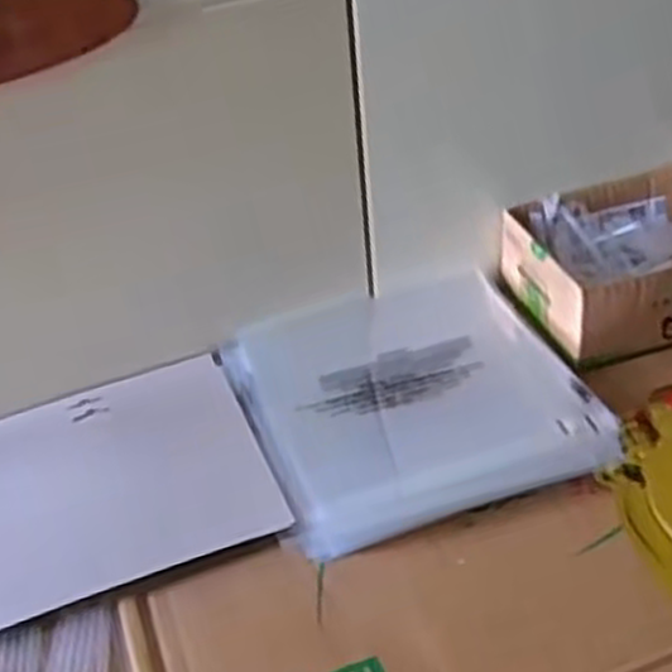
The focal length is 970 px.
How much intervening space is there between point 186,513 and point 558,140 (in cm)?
41.5

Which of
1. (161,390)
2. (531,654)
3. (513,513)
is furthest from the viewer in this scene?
(161,390)

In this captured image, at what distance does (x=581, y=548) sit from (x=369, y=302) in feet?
0.89

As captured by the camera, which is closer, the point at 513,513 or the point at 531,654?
the point at 531,654

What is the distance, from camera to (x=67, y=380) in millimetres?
710

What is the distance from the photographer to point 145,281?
2.337ft

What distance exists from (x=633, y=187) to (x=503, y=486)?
31.0 cm

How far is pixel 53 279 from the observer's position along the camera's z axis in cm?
69.0

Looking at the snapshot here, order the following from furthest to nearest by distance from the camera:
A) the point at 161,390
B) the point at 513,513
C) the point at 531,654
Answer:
the point at 161,390
the point at 513,513
the point at 531,654

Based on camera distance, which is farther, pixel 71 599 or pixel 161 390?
pixel 161 390

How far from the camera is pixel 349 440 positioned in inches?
25.32

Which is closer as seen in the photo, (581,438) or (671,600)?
(671,600)

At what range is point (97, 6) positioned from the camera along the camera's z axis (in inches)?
22.27

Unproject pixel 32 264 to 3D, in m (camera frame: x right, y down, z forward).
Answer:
(-0.213, -0.050, 0.681)

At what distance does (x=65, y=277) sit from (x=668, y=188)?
0.48 metres

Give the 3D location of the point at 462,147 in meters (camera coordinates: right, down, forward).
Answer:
(0.098, -0.146, 0.752)

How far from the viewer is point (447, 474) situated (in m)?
0.61

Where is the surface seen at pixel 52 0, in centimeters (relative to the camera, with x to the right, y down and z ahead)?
(-16.4, -19.4, 56.6)

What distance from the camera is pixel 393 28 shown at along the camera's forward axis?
689 mm

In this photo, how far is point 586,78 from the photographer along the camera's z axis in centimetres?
74.5

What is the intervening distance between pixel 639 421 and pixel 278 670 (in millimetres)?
295

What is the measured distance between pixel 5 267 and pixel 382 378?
10.79 inches

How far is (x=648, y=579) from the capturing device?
559 mm
